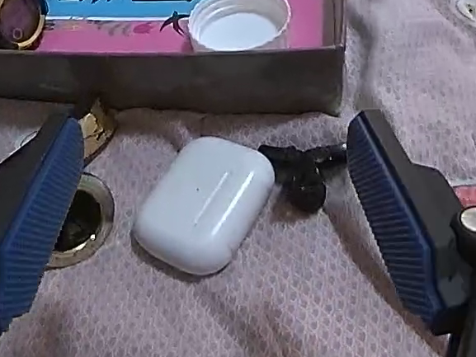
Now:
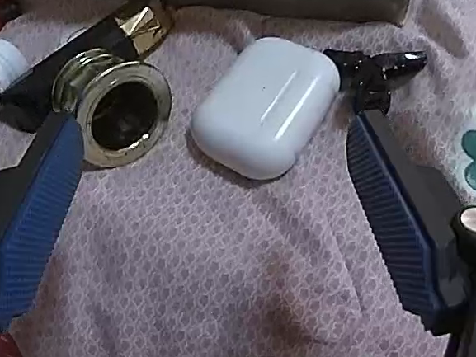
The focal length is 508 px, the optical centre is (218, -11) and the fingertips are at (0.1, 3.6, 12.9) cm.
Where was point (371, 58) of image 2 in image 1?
[303, 153]
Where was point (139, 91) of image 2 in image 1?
[82, 198]
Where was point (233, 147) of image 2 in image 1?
[172, 246]
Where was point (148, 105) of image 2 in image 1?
[92, 209]
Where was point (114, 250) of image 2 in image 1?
[66, 343]
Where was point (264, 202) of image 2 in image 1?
[204, 296]
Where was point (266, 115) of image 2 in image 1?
[201, 215]
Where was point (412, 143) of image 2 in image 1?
[350, 234]
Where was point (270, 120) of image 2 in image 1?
[205, 220]
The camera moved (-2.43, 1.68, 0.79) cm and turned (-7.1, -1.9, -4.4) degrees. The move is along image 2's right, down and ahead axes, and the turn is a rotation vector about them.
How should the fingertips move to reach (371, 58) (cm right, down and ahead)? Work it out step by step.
Match in image 1: (303, 153)
Lens distortion: small
Without the rotation = (303, 153) rotated by (7.1, 1.9, 4.4) degrees = (307, 93)
Disparity in x = 307 - 371 = -64 px
Pixels from centre = 307 - 218 = 89 px
Depth = (focal length × move right - pixels from centre × move ahead) / disparity = (508 × (-2.43) - 89 × 0.79) / (-64) = (-1234.44 - 70.31) / (-64) = -1304.75 / (-64) = 20.4 cm
Right of the camera ≈ 6.3 cm
Down from the camera ≈ 2.9 cm
From the fingertips = (right, down, depth) - fingertips = (6.3, 2.9, 20.4) - (0.1, 3.6, 12.9) = (6.2, -0.7, 7.5) cm
If I closed now, would that point be between the fingertips? no
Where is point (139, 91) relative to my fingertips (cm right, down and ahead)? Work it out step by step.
Match in image 1: (82, 198)
Lens distortion: too large to triangulate
Depth ≈ 19.5 cm
Right of the camera = (x - centre x) × depth / focal length = (139 - 218) × 19.5 / 508 = -3.0 cm
Down from the camera = (y - centre y) × depth / focal length = (91 - (-11)) × 19.5 / 508 = 3.9 cm
From the fingertips = (right, down, depth) - fingertips = (-3.0, 3.9, 19.5) - (0.1, 3.6, 12.9) = (-3.1, 0.3, 6.6) cm
If I closed now, would that point be between the fingertips? no
